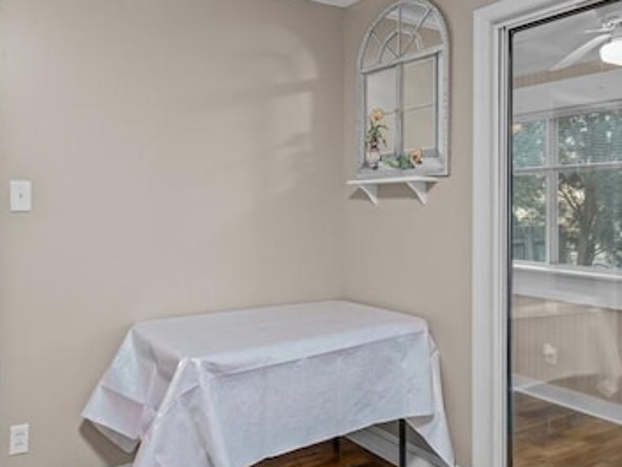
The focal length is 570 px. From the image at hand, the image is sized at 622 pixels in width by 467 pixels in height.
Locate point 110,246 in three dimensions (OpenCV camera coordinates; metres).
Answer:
(-0.88, 0.06, 2.40)

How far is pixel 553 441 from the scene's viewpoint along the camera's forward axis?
2483 mm

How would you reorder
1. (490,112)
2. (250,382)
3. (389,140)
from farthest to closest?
(389,140) → (490,112) → (250,382)

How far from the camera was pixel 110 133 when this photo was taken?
2379mm

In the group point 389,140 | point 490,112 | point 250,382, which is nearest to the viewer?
point 250,382

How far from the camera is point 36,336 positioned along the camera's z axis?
7.27ft

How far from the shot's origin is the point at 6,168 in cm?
211

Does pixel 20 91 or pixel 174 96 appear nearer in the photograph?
pixel 20 91

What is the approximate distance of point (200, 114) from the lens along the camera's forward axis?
266cm

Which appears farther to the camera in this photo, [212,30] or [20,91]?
[212,30]

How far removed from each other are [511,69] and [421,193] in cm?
64

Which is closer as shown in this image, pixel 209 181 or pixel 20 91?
pixel 20 91

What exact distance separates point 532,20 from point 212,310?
1836 mm

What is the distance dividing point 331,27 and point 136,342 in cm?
195

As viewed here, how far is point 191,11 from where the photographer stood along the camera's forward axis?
260cm

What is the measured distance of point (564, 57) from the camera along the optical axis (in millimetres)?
2364

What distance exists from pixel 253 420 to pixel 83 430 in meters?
0.81

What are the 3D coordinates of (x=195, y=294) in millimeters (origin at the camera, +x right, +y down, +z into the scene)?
(-555, 288, 2671)

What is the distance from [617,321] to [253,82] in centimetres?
182

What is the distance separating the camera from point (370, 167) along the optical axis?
9.81ft

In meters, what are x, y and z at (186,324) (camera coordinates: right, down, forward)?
(-0.55, 0.40, 2.47)

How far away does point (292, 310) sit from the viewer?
2859 millimetres

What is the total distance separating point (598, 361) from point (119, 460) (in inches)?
77.2
